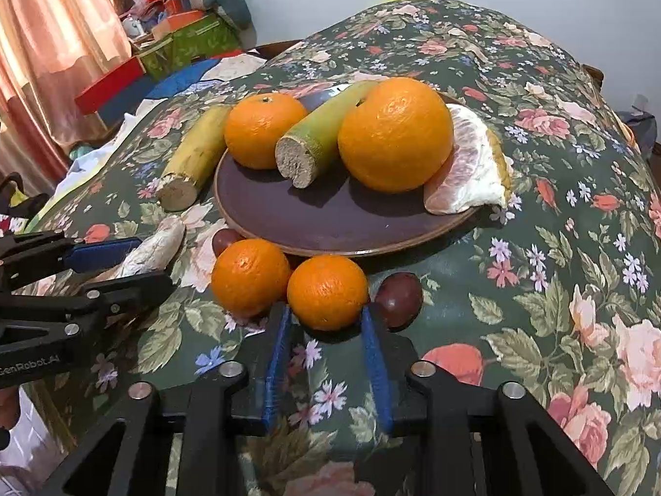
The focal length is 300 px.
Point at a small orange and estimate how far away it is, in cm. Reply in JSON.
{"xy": [328, 286], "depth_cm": 11.2}
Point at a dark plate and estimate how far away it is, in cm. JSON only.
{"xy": [336, 216], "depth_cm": 17.6}
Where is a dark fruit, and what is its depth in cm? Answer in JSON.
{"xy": [398, 295], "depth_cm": 11.9}
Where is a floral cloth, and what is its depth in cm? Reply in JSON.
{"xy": [570, 291], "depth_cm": 12.3}
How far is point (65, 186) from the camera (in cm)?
56.4
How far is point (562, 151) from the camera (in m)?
0.184
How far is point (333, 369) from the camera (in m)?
0.115
